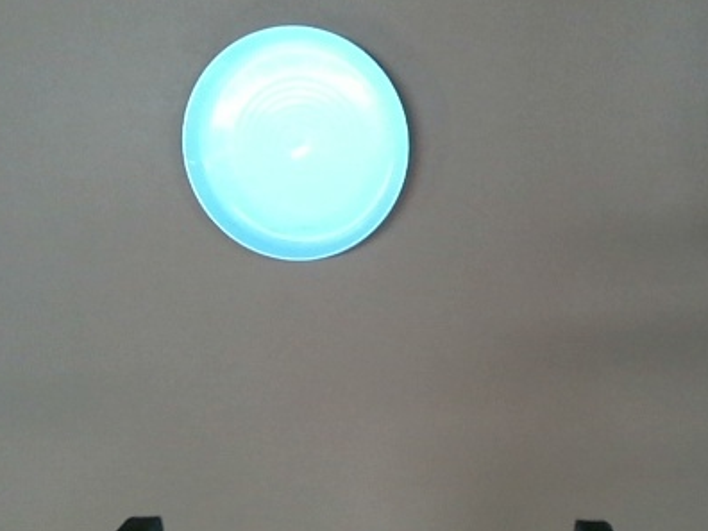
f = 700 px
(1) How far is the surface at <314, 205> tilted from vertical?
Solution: 89°
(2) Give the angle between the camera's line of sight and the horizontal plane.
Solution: 77°
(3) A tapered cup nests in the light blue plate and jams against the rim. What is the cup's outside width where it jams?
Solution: 17.3 cm
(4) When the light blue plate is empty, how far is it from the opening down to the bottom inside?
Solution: 1.1 cm
